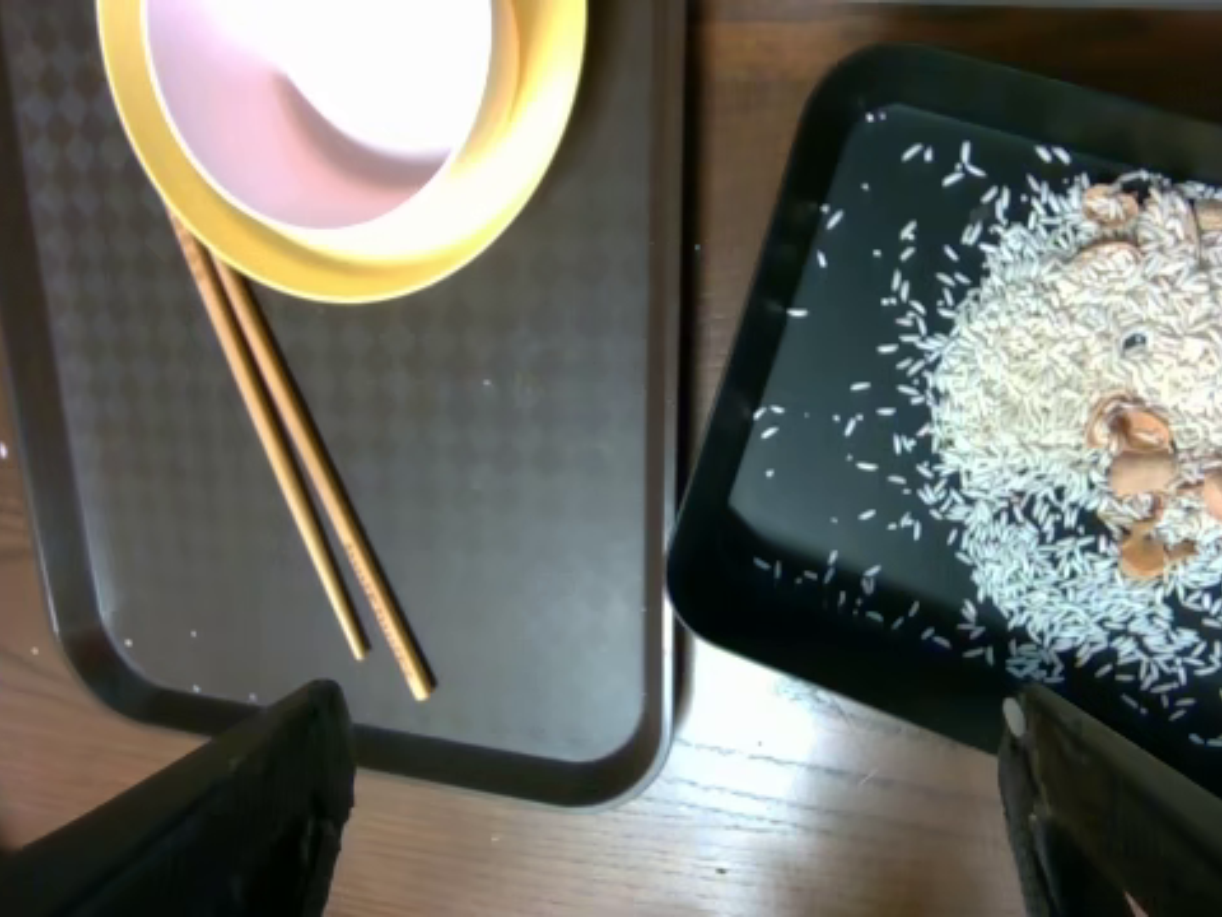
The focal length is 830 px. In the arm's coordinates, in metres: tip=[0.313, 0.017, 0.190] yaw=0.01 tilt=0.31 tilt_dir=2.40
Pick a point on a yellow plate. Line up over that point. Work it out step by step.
Yellow plate: pixel (327, 278)
Spot straight below the gripper: (806, 435)
Gap right in the picture ≈ -0.175 m
Gap up in the picture ≈ 0.053 m
Picture right, in the arm's axes = (cos(yaw), sin(yaw)) = (cos(0.01), sin(0.01)) = (1.000, 0.010)
Picture up, in the arm's axes = (-sin(yaw), cos(yaw)) = (-0.010, 1.000)
Move = gap right · picture right + gap up · picture up = -0.175 · (1.000, 0.010) + 0.053 · (-0.010, 1.000) = (-0.176, 0.051) m
New position = tip + move = (0.313, 0.017) + (-0.176, 0.051) = (0.137, 0.068) m
Length of the move = √((-0.176)² + 0.051²) = 0.183 m
Lined up before moving (within 0.02 m)? 0.183 ≥ 0.02, so no
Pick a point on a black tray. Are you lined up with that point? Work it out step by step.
Black tray: pixel (836, 635)
Spot straight below the gripper: (806, 435)
Gap right in the picture ≈ 0.013 m
Gap up in the picture ≈ -0.072 m
Picture right, in the arm's axes = (cos(yaw), sin(yaw)) = (cos(0.01), sin(0.01)) = (1.000, 0.010)
Picture up, in the arm's axes = (-sin(yaw), cos(yaw)) = (-0.010, 1.000)
Move = gap right · picture right + gap up · picture up = 0.013 · (1.000, 0.010) + (-0.072) · (-0.010, 1.000) = (0.014, -0.072) m
New position = tip + move = (0.313, 0.017) + (0.014, -0.072) = (0.327, -0.055) m
Length of the move = √(0.014² + (-0.072)²) = 0.073 m
Lined up (within 0.02 m)? 0.073 ≥ 0.02, so no
